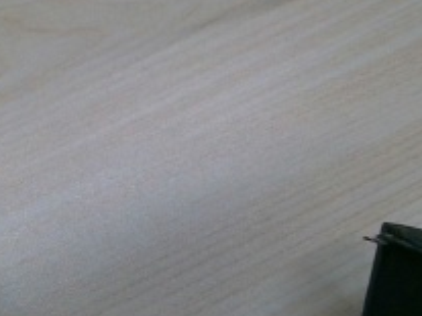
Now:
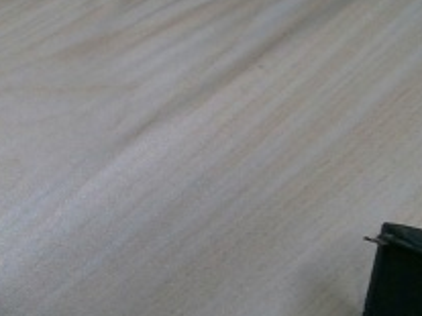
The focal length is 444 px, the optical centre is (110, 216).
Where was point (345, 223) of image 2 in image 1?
[371, 121]
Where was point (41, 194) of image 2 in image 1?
[113, 56]
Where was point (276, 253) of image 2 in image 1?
[303, 133]
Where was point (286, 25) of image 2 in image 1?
out of view
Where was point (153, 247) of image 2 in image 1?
[198, 110]
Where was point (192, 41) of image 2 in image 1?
out of view
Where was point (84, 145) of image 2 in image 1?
[156, 27]
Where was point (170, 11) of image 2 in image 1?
out of view
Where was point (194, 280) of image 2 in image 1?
[228, 139]
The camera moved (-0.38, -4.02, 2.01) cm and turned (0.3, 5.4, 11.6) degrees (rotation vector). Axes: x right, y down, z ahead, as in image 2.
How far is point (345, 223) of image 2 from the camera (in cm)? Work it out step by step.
In image 1: (371, 121)
Lens distortion: small
Corrected for the turn = (371, 121) rotated by (-0.3, -5.4, -11.6) degrees = (295, 84)
Disparity in y = 84 − 223 = -139 px
Pixels from centre = 84 − 216 = -132 px
Depth = (focal length × move down − pixels from centre × move ahead) ÷ disparity = (444 × (-4.02) − (-132) × 2.01) ÷ (-139) = (-1784.88 − (-265.32)) ÷ (-139) = -1519.56 ÷ (-139) = 10.9 cm
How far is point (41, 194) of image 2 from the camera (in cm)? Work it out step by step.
In image 1: (113, 56)
Lens distortion: small
Corrected for the turn = (113, 56) rotated by (-0.3, -5.4, -11.6) degrees = (39, 64)
Disparity in y = 64 − 194 = -130 px
Pixels from centre = 64 − 216 = -152 px
Depth = (focal length × move down − pixels from centre × move ahead) ÷ disparity = (444 × (-4.02) − (-152) × 2.01) ÷ (-130) = (-1784.88 − (-305.52)) ÷ (-130) = -1479.36 ÷ (-130) = 11.4 cm
